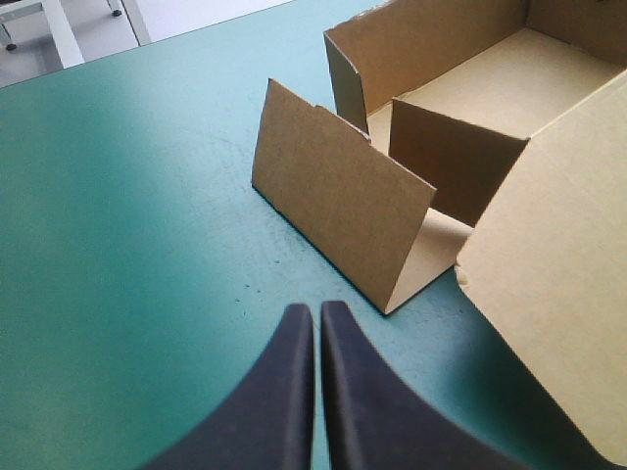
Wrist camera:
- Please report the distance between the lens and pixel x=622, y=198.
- 20.5 cm.
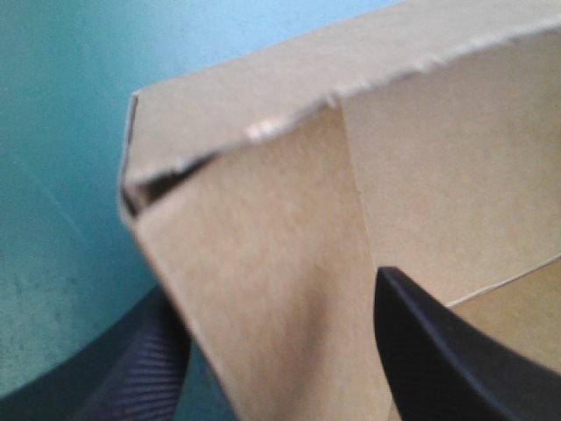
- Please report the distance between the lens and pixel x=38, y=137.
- 24.6 cm.
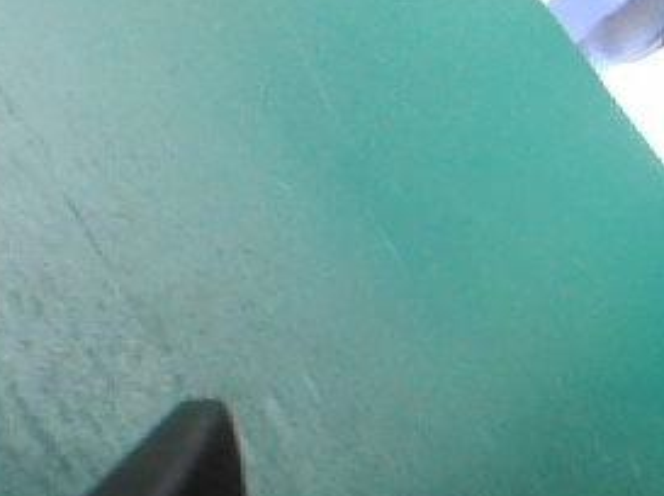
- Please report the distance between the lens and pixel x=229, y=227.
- 41.7 cm.
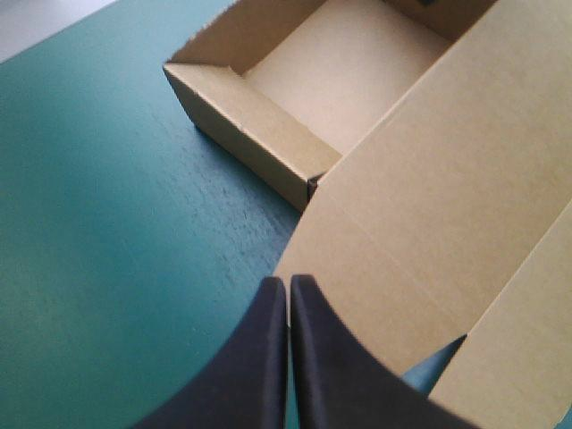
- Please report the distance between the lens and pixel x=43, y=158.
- 51.9 cm.
